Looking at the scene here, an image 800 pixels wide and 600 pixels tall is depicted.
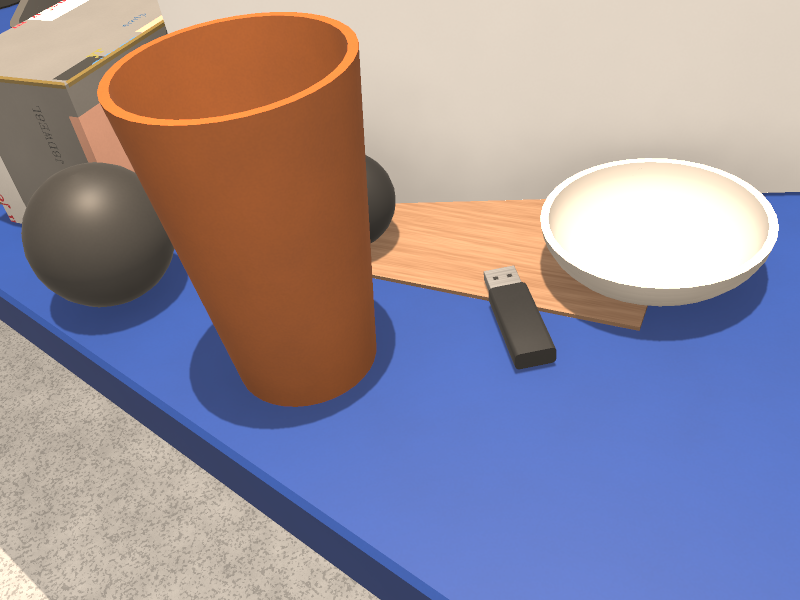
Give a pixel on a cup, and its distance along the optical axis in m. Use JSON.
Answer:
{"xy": [261, 189], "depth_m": 0.204}

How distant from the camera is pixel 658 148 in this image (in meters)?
0.320

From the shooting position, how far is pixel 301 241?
0.720 ft

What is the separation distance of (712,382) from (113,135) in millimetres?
251

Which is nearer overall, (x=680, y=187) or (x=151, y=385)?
(x=151, y=385)

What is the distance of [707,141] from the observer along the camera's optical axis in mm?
315

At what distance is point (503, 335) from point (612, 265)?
5.4 cm

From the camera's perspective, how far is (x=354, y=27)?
0.994ft

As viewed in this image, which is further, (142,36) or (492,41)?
(142,36)

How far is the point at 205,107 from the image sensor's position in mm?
251

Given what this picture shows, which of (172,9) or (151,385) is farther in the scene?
(172,9)

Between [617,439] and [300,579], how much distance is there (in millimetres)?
888

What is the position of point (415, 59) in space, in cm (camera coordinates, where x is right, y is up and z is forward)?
(0.6, 9.4, 30.8)

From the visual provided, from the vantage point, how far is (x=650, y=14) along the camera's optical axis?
28.6 cm

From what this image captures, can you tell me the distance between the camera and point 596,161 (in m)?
0.327

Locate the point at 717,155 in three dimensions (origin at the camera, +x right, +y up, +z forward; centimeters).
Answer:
(12.8, 5.8, 31.8)

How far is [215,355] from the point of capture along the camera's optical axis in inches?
11.53

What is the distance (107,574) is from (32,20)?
2.983ft

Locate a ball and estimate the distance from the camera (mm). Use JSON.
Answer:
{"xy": [95, 236], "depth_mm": 286}
